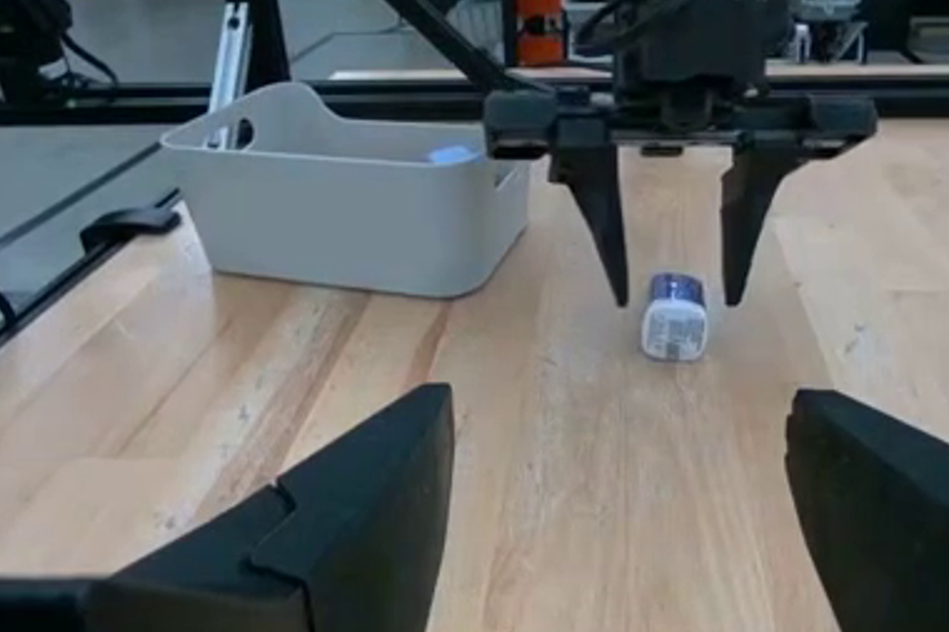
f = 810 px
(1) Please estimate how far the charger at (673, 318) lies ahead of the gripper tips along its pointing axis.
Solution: 26.0 centimeters
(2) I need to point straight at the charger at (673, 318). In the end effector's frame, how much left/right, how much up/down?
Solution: 5.3 centimeters to the right / 9.8 centimeters down
